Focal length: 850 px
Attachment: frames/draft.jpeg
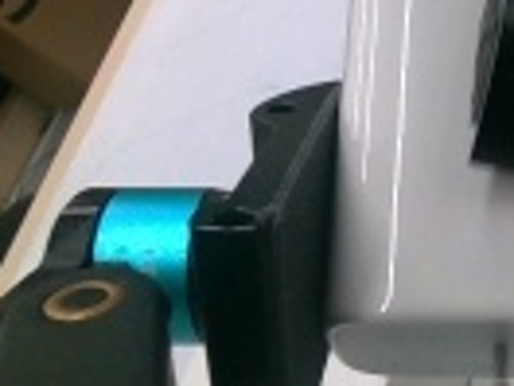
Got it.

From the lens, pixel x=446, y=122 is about 0.09 m away.
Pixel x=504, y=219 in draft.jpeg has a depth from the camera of 0.08 m.
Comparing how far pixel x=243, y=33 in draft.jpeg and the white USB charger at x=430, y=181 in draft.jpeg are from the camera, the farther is pixel x=243, y=33 in draft.jpeg.
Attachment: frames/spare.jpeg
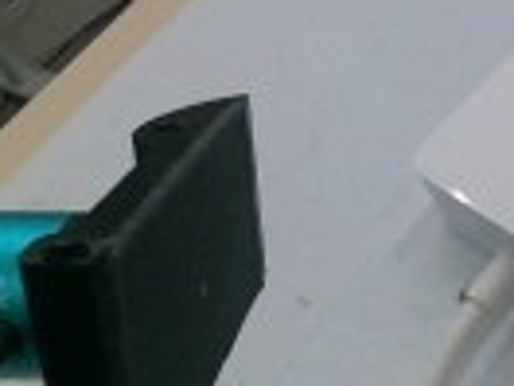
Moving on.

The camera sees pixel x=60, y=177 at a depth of 0.41 m.
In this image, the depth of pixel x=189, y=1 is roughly 0.45 m.
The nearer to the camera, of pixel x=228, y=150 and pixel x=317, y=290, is pixel x=228, y=150.
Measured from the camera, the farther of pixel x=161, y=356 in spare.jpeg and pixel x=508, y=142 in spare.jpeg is pixel x=508, y=142 in spare.jpeg.
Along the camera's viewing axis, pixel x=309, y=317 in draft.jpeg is 0.09 m out.
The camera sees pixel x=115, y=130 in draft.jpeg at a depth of 0.52 m.
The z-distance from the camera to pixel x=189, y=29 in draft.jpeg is 0.52 m.
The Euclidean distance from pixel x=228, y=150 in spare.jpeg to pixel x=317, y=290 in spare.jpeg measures 0.19 m.
